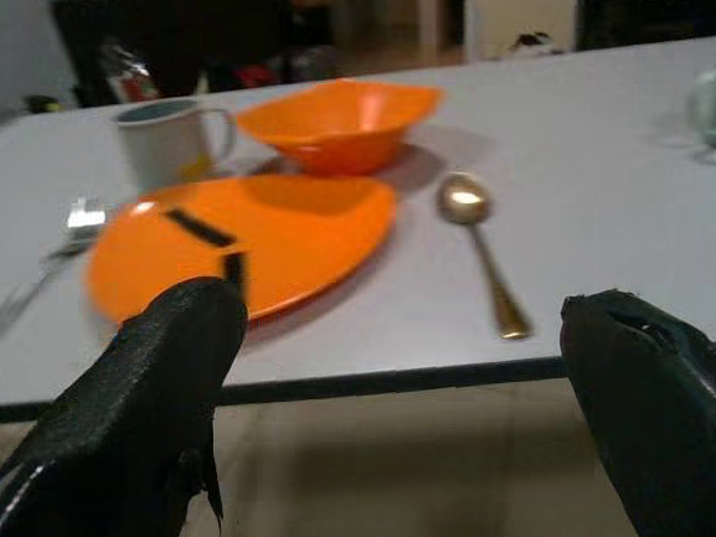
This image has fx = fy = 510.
> What's the distance from my viewpoint to the surface at (702, 315) in millimetres?
approx. 279 millimeters
> Say which is nearer to the lens: the surface at (106, 401) or the surface at (581, 352).
the surface at (106, 401)
> Q: distance between the surface at (581, 352) and the surface at (230, 252) in millimetres?
approx. 325 millimeters
> How far away does the surface at (230, 252) sit from the point where this was shot in millimetres?
approx. 384 millimeters
> What's the z-distance of the surface at (27, 360) from the camera in millimetres?
approx. 325 millimeters
> How far would I have to move to get from the surface at (468, 376) to the surface at (27, 360) in a straight line in millimetres?
approx. 276 millimeters
